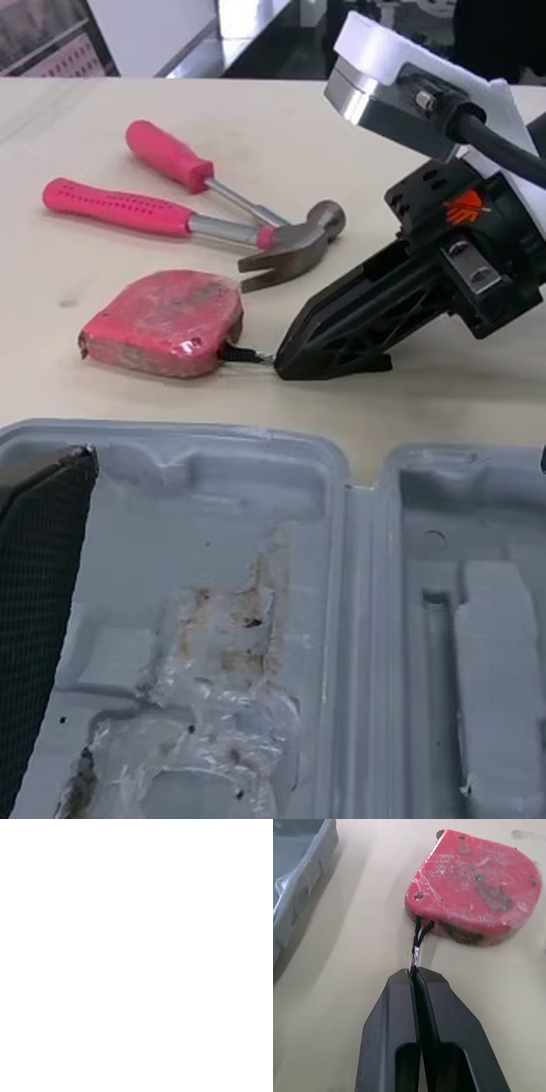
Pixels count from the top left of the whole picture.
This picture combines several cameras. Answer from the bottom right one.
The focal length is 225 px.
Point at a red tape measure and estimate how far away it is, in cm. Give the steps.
Location: (474, 883)
Opposite edges: (422, 863), (529, 916)
Size in pixels = √((529 − 422)² + (916 − 863)²) = 119 px
Real size ≈ 5.8 cm
Depth = focal length × real size ÷ size in pixels = 225 × 5.8 ÷ 119 = 11.0 cm
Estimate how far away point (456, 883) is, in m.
0.110
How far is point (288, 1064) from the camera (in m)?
0.084
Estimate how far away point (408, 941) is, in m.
0.110
